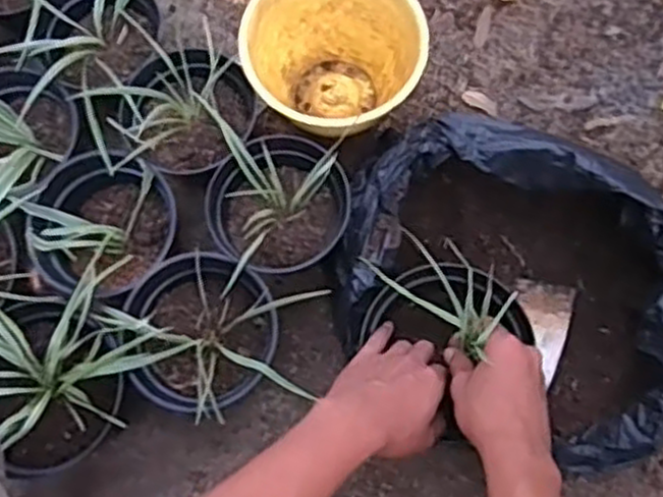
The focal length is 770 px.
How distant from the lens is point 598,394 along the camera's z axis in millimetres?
727

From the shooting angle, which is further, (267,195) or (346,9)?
(346,9)

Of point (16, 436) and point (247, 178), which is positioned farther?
point (247, 178)

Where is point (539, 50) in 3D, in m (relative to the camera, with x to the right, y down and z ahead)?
(0.231, -0.221, 0.843)

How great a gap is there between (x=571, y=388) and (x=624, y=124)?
0.937 ft

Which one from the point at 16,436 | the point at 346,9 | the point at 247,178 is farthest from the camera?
the point at 346,9

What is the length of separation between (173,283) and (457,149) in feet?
0.93

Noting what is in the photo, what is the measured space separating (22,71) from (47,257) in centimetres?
18.0

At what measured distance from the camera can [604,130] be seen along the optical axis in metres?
0.81

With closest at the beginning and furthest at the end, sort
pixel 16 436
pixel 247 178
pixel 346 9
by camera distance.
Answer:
pixel 16 436 < pixel 247 178 < pixel 346 9

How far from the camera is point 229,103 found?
757 millimetres

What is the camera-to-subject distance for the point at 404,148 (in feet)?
2.20

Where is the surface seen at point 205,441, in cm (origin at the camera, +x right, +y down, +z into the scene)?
(-12.0, 18.2, 75.1)

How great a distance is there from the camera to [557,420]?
728 mm

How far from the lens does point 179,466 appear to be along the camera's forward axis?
2.457 feet

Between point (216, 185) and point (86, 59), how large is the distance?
193mm

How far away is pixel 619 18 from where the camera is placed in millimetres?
835

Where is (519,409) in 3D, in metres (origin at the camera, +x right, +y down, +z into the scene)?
(0.135, 0.115, 0.562)

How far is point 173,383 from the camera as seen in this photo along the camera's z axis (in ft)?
2.31

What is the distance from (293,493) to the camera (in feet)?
1.59

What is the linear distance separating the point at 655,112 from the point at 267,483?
22.75 inches

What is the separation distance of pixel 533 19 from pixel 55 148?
21.07 inches
